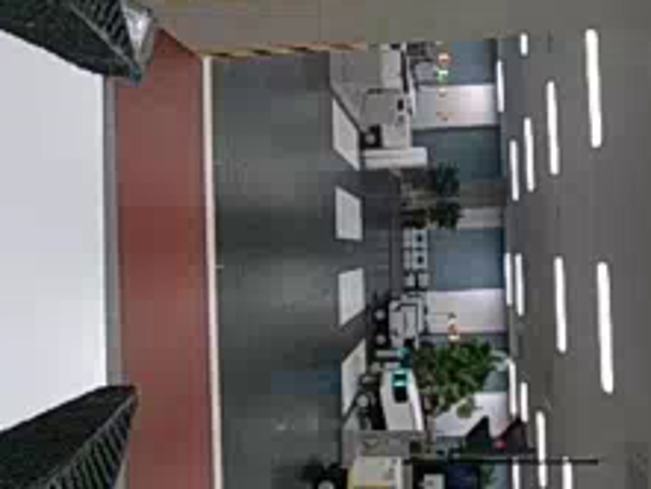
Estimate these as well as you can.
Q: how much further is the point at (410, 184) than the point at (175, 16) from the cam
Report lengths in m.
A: 10.57
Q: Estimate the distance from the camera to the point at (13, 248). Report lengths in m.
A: 0.48
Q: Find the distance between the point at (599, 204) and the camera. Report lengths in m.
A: 6.20
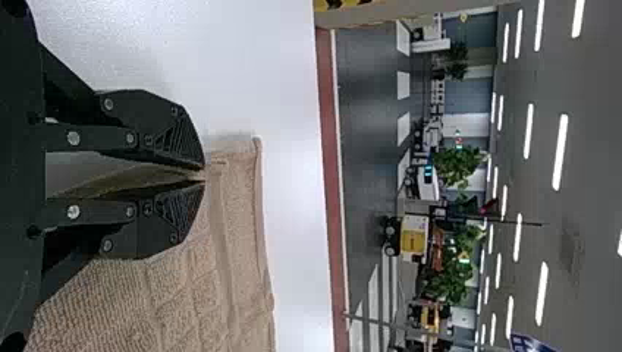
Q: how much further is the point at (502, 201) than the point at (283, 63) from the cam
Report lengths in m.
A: 9.76
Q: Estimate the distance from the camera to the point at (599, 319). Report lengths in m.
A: 3.75
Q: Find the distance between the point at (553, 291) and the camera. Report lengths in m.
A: 5.24
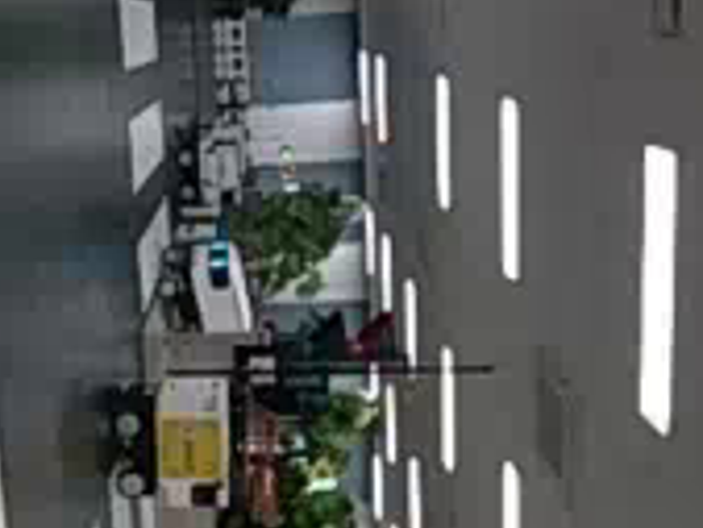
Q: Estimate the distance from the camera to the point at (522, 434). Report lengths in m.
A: 6.82
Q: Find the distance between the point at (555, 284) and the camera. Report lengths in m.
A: 5.84
